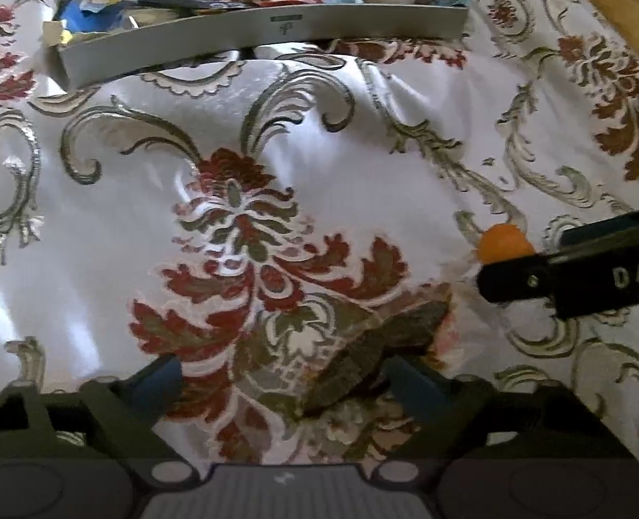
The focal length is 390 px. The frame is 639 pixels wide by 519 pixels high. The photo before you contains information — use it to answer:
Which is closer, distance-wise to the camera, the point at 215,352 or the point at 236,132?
the point at 215,352

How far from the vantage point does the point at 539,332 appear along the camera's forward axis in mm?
178

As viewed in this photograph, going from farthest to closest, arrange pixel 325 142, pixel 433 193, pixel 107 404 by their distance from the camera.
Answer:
pixel 433 193, pixel 325 142, pixel 107 404

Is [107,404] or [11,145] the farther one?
[11,145]

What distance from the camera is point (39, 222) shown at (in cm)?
16.9

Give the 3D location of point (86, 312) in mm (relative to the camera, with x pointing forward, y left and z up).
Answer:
(158, 109, -25)

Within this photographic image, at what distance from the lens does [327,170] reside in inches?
8.86

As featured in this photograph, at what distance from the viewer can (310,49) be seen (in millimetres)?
263

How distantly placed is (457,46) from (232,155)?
0.865ft

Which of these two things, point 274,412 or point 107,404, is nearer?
point 107,404

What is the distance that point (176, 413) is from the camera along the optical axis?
141 millimetres

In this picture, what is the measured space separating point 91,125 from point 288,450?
17.6 centimetres

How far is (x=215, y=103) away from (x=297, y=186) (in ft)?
0.224

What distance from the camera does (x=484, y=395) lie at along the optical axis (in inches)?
3.42

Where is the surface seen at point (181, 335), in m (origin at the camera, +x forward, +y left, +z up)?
(0.164, 0.061, -0.034)

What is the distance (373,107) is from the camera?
21.2cm

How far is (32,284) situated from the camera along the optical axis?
15.7cm

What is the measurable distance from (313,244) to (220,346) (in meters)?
0.080

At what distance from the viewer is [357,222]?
0.227m

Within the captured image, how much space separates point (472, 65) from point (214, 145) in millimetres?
204

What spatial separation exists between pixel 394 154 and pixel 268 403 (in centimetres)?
17.7

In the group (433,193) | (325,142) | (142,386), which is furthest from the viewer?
(433,193)

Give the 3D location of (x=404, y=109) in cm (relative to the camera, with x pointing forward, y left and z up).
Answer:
(22.4, -5.4, 9.2)
